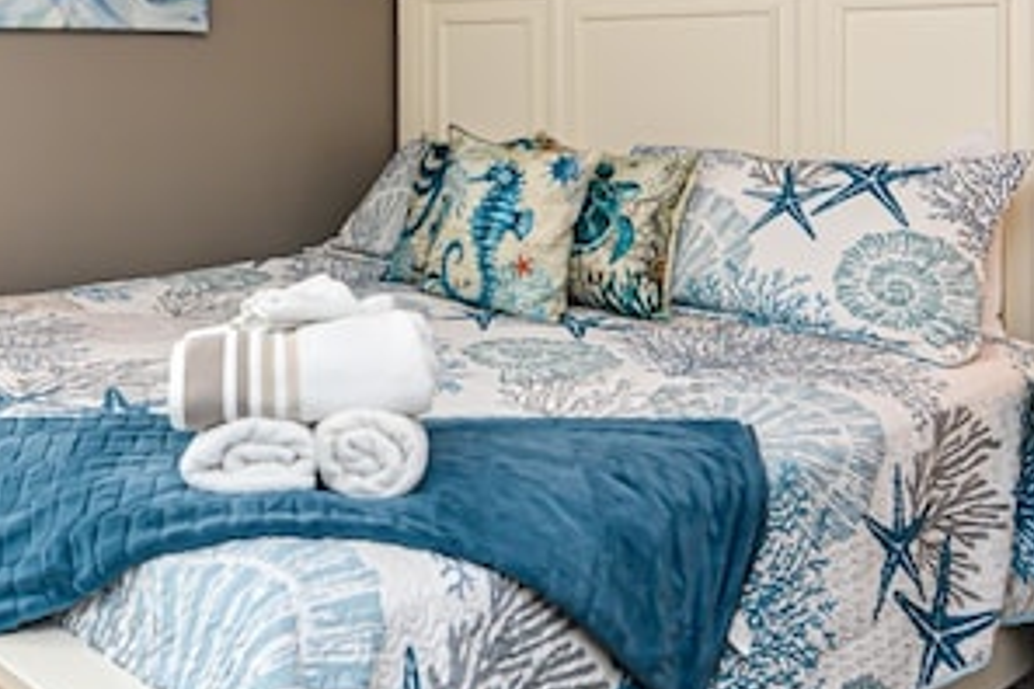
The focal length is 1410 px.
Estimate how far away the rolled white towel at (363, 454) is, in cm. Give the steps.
Opposite edges: (314, 454), (428, 454)
True size ≈ 12.8 cm
Apparent size = 428 - 314 = 114 px
Depth = focal length · true size / apparent size = 1410 · 12.8 / 114 = 158.3 cm
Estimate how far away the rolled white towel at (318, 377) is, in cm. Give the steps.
Opposite edges: (168, 377), (436, 360)
True size ≈ 32.3 cm
Apparent size = √((436 - 168)² + (377 - 360)²) = 269 px
Depth = focal length · true size / apparent size = 1410 · 32.3 / 269 = 169.3 cm
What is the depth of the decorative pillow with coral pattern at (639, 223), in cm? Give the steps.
Opposite edges: (645, 148), (611, 314)
True size ≈ 33.2 cm
Apparent size = √((645 - 611)² + (314 - 148)²) = 169 px
Depth = focal length · true size / apparent size = 1410 · 33.2 / 169 = 277.0 cm
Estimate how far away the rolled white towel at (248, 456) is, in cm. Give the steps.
Opposite edges: (179, 460), (316, 455)
True size ≈ 15.4 cm
Apparent size = √((316 - 179)² + (460 - 455)²) = 137 px
Depth = focal length · true size / apparent size = 1410 · 15.4 / 137 = 158.5 cm
